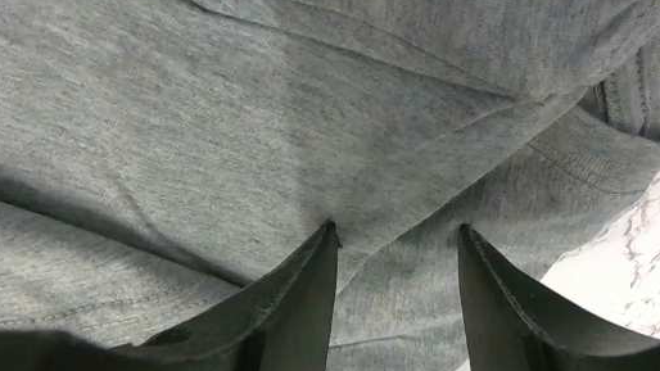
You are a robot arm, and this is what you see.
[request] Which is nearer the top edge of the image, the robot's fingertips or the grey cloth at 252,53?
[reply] the grey cloth at 252,53
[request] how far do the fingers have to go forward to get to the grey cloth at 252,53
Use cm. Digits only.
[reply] 1.1
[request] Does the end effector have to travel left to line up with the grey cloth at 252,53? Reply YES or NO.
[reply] YES
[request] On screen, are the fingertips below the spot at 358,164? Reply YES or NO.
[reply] YES
